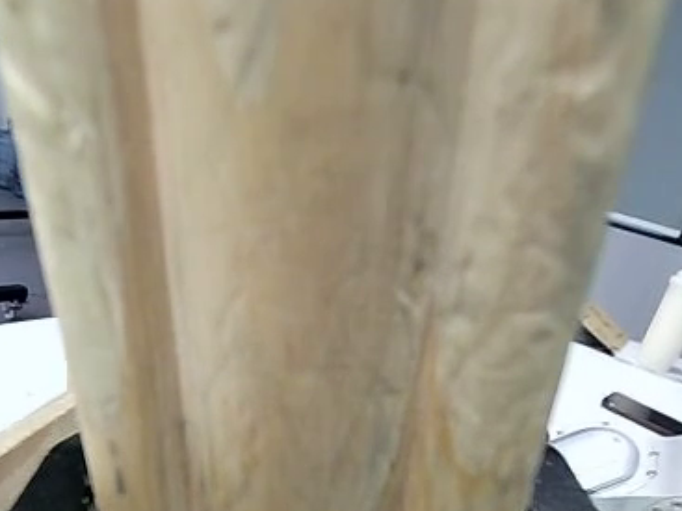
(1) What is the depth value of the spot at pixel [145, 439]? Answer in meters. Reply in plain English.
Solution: 0.053 m from the camera.
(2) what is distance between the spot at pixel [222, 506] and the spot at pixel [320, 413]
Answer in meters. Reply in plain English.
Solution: It's about 0.015 m.
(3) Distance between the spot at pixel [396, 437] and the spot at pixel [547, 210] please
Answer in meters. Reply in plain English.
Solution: About 0.024 m.
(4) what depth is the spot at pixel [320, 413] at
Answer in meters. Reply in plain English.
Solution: Approximately 0.051 m.
